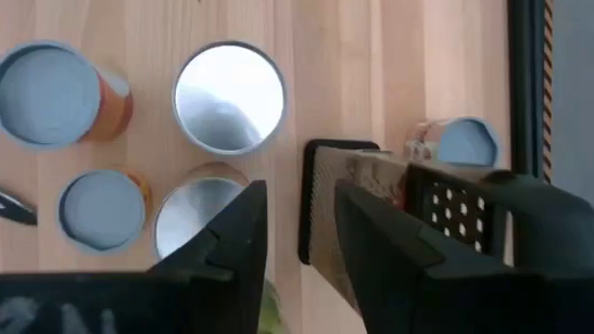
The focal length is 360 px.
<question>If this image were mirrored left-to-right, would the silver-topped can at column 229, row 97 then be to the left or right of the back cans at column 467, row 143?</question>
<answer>Right</answer>
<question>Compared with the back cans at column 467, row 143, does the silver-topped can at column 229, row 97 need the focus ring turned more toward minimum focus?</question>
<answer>Yes</answer>
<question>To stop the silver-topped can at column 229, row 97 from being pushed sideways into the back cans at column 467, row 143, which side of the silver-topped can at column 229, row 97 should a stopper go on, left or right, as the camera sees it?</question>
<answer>Right</answer>
